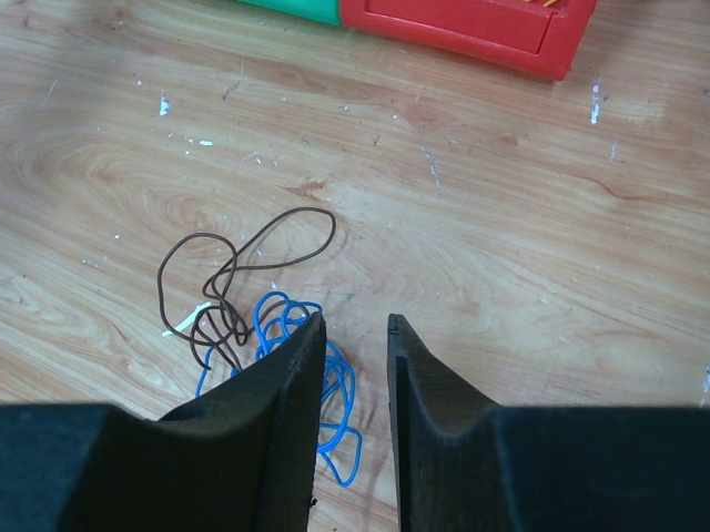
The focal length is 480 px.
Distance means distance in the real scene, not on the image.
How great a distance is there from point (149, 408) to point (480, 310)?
0.19m

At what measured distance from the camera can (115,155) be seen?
1.009ft

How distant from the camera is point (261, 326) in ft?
0.86

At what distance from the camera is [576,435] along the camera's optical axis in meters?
0.03

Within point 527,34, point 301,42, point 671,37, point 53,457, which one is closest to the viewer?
point 53,457

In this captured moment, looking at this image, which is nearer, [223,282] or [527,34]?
[527,34]

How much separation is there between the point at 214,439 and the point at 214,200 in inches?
10.00

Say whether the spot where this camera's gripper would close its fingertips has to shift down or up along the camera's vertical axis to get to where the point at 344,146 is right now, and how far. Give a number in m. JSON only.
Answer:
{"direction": "up", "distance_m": 0.086}

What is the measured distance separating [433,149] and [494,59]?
0.05m

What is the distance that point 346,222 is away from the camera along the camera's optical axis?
0.26m

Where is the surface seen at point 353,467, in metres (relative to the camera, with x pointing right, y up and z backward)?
(0.000, -0.091, -0.217)

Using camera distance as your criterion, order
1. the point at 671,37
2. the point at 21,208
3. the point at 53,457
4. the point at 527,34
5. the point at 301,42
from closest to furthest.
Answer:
the point at 53,457 < the point at 527,34 < the point at 671,37 < the point at 301,42 < the point at 21,208

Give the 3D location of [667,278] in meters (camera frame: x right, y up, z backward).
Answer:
(0.146, -0.006, -0.214)

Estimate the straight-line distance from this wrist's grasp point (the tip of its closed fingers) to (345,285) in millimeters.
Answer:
105

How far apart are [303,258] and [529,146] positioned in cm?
13.2

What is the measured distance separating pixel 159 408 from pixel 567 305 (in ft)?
0.73

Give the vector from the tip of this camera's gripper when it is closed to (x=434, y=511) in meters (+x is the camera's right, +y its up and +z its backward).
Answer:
(0.008, -0.011, 0.092)

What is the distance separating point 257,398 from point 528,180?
0.656 feet

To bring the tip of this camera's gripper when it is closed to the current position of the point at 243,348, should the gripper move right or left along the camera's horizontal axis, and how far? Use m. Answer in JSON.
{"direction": "left", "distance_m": 0.061}

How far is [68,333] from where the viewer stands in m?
0.29

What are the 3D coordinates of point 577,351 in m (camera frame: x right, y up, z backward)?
(0.105, -0.040, -0.219)

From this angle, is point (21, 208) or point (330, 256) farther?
point (21, 208)

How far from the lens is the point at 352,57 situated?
277mm

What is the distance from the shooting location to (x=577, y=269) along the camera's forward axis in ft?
0.74

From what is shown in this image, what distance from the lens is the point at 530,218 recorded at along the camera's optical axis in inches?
9.25

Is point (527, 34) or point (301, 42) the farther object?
point (301, 42)

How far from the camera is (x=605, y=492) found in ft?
0.10
